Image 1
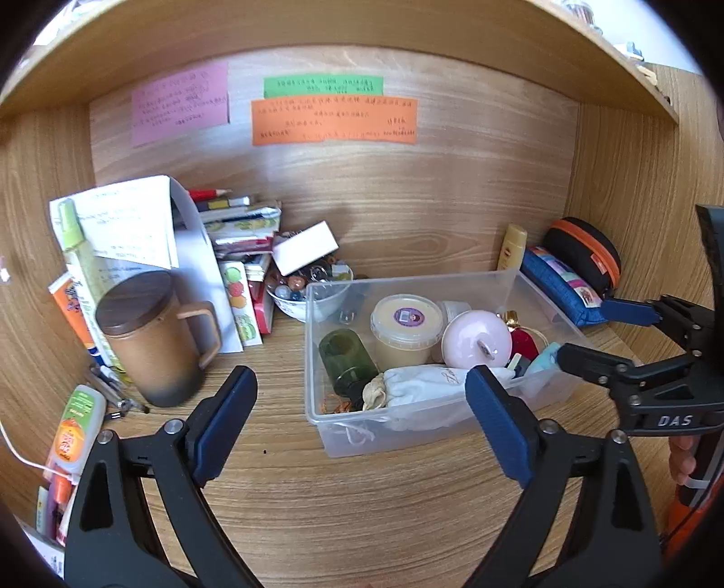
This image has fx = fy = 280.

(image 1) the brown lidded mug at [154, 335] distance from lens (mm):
182
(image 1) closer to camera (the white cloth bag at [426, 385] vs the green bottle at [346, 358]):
white cloth bag
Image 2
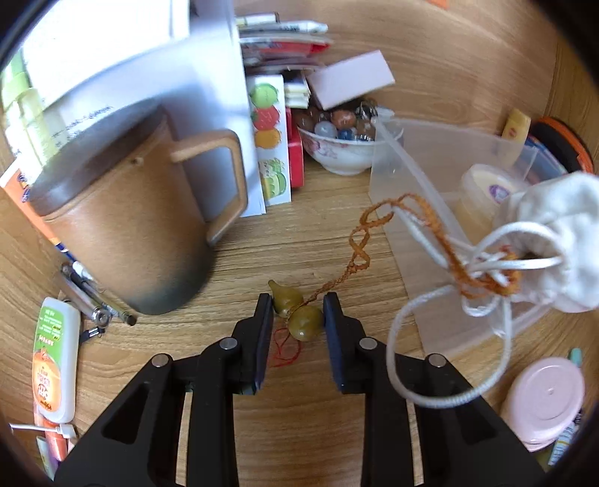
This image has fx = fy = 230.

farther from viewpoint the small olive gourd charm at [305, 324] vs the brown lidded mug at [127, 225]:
small olive gourd charm
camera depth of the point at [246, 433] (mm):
90
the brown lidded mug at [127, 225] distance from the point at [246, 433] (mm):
121
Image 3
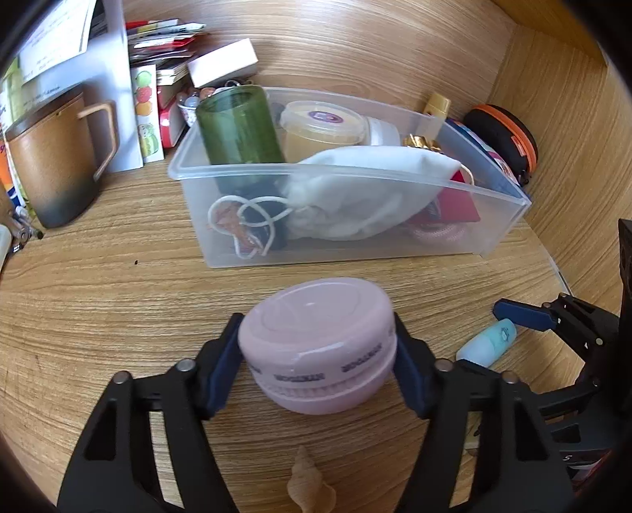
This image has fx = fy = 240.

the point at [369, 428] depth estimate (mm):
99
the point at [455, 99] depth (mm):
324
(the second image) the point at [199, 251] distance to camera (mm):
134
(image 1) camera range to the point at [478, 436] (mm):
212
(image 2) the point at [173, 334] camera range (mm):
126
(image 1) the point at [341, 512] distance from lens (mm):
158
